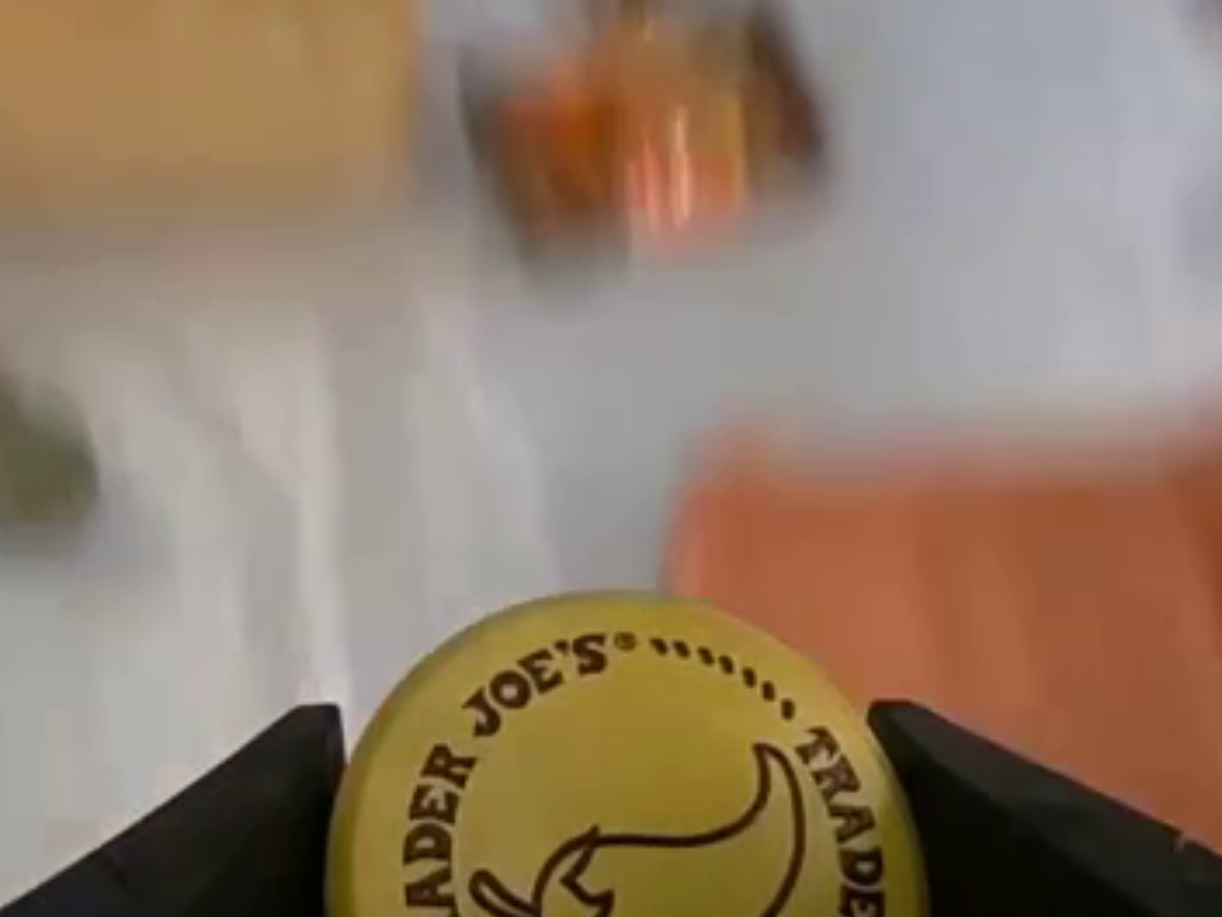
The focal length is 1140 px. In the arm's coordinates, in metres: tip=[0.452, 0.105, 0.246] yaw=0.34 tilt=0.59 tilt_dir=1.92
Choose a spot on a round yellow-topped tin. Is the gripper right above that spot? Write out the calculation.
Round yellow-topped tin: pixel (630, 880)
Spot straight below the gripper: (620, 747)
Offset right in the picture: about -0.001 m
Offset up in the picture: about -0.011 m
Picture right, in the arm's axes = (cos(yaw), sin(yaw)) = (cos(0.34), sin(0.34)) = (0.943, 0.333)
Picture up, in the arm's axes = (-sin(yaw), cos(yaw)) = (-0.333, 0.943)
Move = offset right * picture right + offset up * picture up = -0.001 * (0.943, 0.333) + (-0.011) * (-0.333, 0.943) = (0.003, -0.011) m
Goal = tip + move = (0.452, 0.105) + (0.003, -0.011) = (0.455, 0.094) m
Distance to move = sqrt(0.003^2 + (-0.011)^2) = 0.011 m
Lined up (within 0.02 m)? 0.011 < 0.02, so yes
